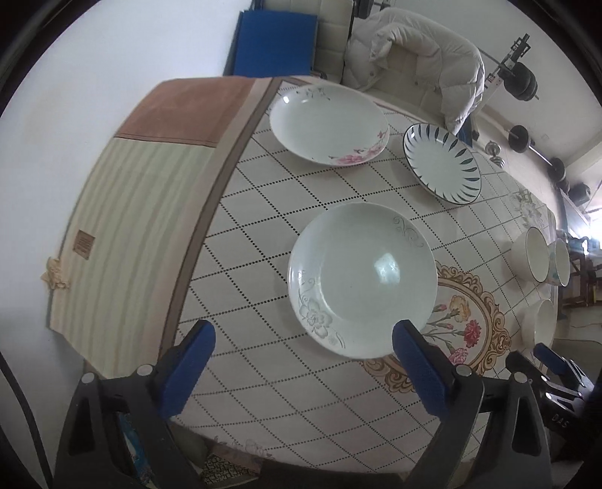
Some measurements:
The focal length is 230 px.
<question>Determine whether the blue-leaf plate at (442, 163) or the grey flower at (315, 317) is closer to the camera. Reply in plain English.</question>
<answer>That's the grey flower.</answer>
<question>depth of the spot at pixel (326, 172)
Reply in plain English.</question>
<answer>314 millimeters, roughly.</answer>
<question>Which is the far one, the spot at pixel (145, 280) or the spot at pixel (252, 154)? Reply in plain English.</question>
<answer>The spot at pixel (252, 154) is farther.</answer>
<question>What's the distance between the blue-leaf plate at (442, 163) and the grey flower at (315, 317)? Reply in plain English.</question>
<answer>approx 337 millimeters</answer>
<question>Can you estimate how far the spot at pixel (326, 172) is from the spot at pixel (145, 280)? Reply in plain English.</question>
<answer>Best guess: 304 millimeters.</answer>
